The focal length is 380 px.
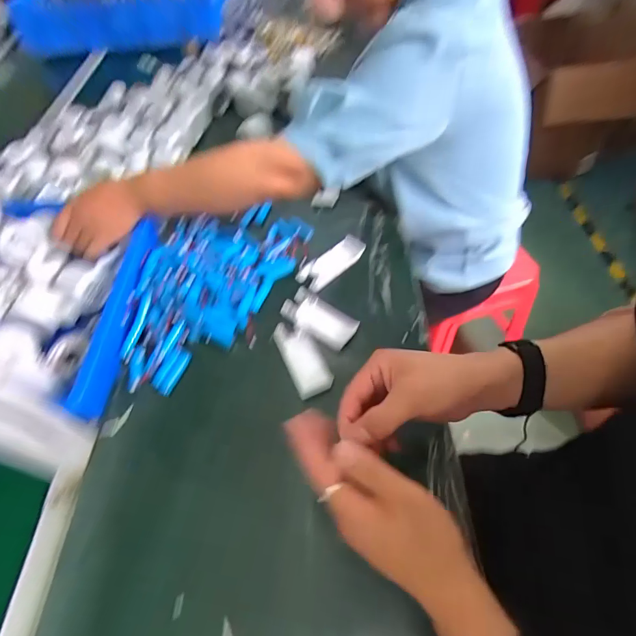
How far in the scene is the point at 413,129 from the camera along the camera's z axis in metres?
0.48

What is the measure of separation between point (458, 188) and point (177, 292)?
455 mm

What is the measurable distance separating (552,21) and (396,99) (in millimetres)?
2124

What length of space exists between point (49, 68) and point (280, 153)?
1271 millimetres

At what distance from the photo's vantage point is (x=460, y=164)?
57.4cm

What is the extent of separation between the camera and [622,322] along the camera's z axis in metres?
0.37

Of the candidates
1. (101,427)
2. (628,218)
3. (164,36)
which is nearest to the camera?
(101,427)

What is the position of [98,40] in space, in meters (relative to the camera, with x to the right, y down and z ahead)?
(-0.727, -0.919, 1.272)

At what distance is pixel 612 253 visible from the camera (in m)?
1.66

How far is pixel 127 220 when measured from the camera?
21.45 inches

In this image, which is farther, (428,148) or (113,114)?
(113,114)

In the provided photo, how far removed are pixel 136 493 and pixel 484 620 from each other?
38.3 centimetres

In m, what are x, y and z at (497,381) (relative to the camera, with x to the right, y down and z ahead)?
(0.149, 0.053, 0.320)

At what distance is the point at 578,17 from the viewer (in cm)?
183.9

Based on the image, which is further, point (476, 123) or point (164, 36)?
point (164, 36)

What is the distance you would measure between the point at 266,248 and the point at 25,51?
1281 millimetres

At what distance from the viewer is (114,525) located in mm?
427

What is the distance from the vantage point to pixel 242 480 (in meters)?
0.49

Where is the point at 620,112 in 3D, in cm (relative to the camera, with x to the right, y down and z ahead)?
(154.2, -104.5, 195.6)

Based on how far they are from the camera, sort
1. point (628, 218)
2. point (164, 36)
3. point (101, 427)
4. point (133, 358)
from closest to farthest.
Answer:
point (101, 427) < point (133, 358) < point (164, 36) < point (628, 218)

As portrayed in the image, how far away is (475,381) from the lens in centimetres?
31.4

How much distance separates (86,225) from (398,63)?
45.4cm

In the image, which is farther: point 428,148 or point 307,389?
point 428,148
